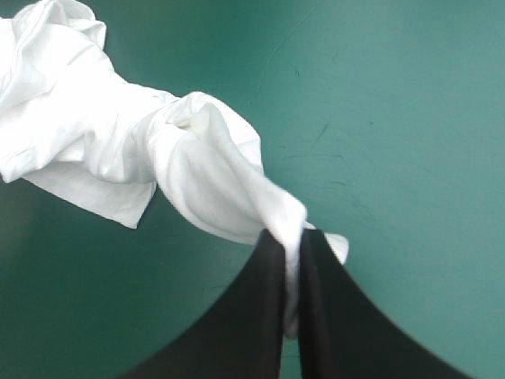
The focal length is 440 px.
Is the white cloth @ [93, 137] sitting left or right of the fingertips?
The white cloth @ [93, 137]? left.
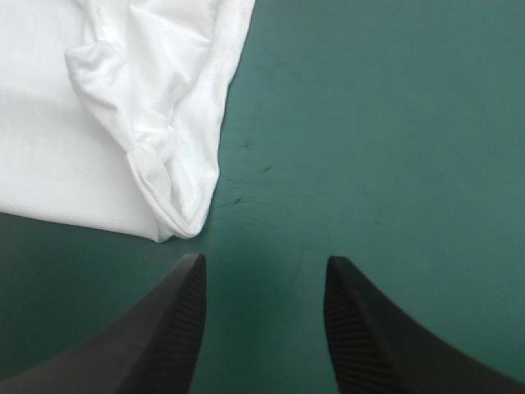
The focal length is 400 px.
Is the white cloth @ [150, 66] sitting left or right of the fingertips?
The white cloth @ [150, 66]? left.
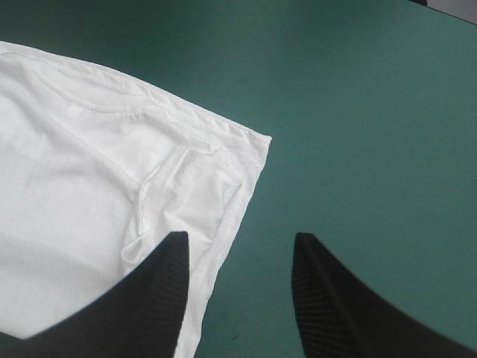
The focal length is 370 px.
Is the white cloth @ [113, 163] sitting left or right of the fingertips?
The white cloth @ [113, 163]? left.
